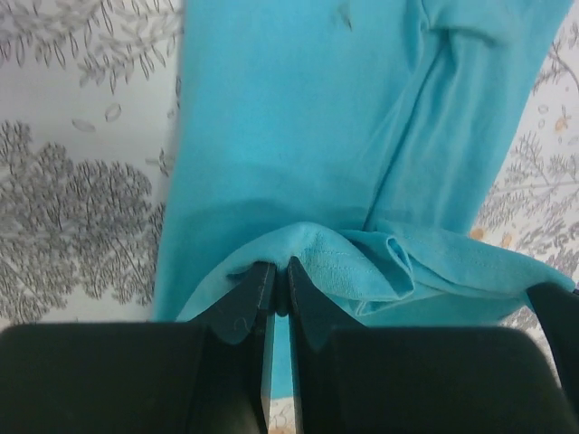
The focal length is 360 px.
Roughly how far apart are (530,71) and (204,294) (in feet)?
0.762

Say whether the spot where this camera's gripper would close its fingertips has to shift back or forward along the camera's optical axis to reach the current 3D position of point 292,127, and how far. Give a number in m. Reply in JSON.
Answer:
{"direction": "forward", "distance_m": 0.020}

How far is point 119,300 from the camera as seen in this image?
0.173 m

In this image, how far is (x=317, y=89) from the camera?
0.166m

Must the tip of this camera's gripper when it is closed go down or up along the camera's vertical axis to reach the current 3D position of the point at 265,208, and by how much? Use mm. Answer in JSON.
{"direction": "up", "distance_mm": 24}

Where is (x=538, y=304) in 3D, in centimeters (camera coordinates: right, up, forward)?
(12.9, -4.2, 17.6)

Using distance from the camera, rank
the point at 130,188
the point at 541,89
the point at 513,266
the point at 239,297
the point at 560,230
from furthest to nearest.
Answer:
the point at 560,230 → the point at 541,89 → the point at 513,266 → the point at 130,188 → the point at 239,297

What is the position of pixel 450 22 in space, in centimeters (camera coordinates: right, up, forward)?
(7.8, 9.2, 16.3)

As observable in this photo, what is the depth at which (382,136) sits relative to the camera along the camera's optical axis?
0.624 ft

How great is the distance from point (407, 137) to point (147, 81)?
13.7 cm

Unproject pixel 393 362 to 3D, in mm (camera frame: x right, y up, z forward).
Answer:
(10, -12, 31)

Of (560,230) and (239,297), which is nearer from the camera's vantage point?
(239,297)

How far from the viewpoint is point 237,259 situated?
143 millimetres

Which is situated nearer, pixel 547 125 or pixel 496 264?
pixel 496 264

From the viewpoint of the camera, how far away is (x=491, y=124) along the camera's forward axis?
215mm

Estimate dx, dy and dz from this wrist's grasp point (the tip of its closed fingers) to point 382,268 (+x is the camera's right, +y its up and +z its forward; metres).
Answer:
(0.052, -0.006, 0.032)

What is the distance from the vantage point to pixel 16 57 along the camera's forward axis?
121mm

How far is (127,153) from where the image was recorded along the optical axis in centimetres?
14.8

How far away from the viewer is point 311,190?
187 mm

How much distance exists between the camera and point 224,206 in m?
0.170

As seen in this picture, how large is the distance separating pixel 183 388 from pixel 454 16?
190 mm

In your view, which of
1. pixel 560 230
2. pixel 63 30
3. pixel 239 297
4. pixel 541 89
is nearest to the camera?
pixel 239 297

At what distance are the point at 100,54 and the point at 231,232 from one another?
92 millimetres

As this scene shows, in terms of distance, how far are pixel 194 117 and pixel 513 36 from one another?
0.176 m

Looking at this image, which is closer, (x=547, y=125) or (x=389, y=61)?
(x=389, y=61)

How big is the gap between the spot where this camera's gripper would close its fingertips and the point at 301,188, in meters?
0.050
